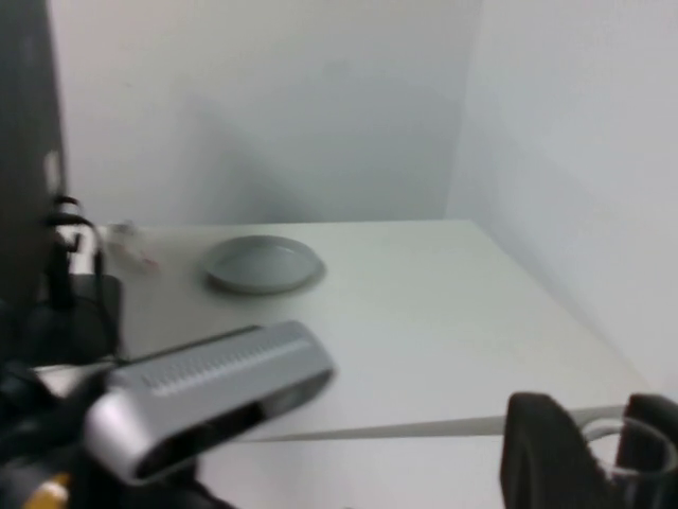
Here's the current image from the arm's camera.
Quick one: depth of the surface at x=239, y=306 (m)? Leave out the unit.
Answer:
0.800
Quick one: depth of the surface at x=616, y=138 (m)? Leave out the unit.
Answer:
0.713
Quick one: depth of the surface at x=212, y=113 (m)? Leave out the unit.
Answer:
1.010
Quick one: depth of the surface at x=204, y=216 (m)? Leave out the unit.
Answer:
1.091
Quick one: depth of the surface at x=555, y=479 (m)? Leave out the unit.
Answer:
0.084
